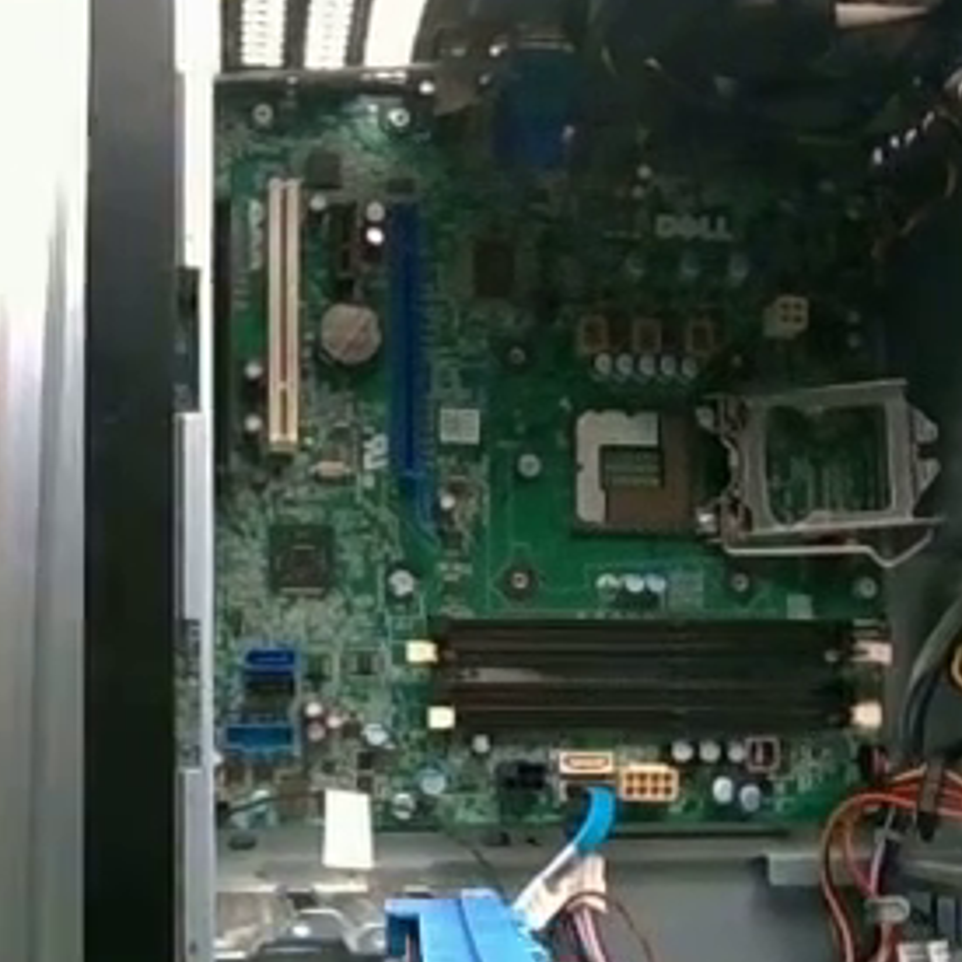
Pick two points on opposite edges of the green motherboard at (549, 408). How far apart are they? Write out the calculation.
True size: about 21.7 cm
Opposite edges: (546, 817), (551, 166)
Size in pixels = sqrt((551 - 546)^2 + (817 - 166)^2) = 651 px
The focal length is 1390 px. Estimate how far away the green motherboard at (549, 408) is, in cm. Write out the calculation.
Depth = focal length * true size / size in pixels = 1390 * 21.7 / 651 = 46.3 cm
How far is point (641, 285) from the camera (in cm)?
46.3
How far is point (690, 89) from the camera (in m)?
0.404
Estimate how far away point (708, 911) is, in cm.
46.9
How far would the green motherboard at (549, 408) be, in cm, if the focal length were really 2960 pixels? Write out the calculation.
Depth = focal length * true size / size in pixels = 2960 * 21.7 / 651 = 98.7 cm
